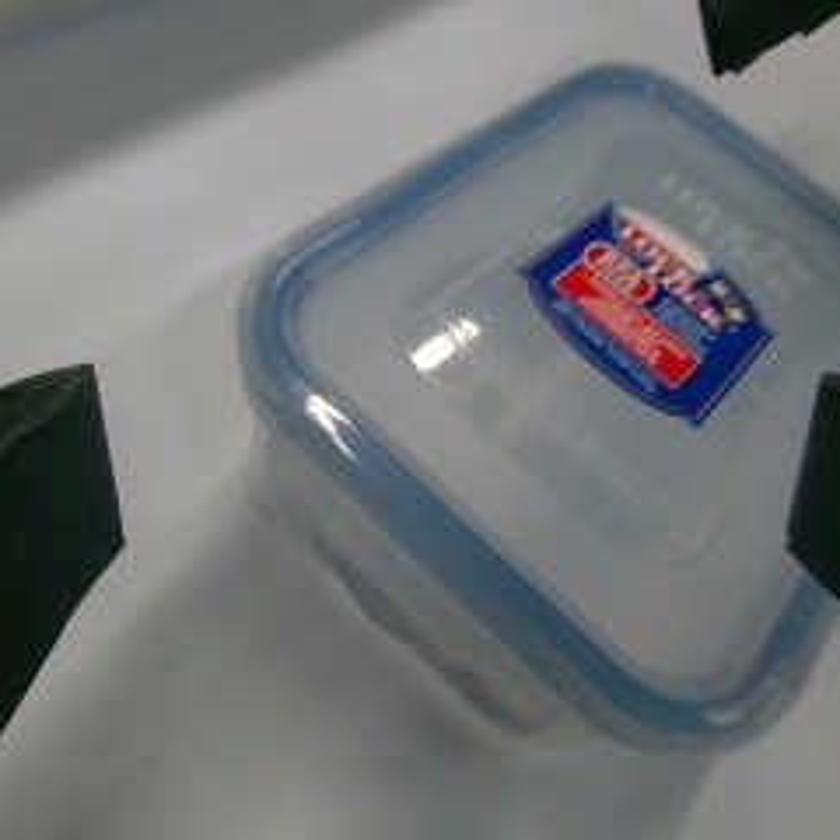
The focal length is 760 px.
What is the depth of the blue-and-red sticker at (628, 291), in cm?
12.0
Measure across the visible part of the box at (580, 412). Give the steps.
Physical span ≈ 11.8 cm
Endpoints: (406, 638), (774, 162)
Span in the image = sqrt((774 - 406)^2 + (638 - 162)^2) = 602 px
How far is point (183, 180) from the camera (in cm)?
18.2
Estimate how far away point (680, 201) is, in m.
0.138
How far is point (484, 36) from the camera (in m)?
0.247
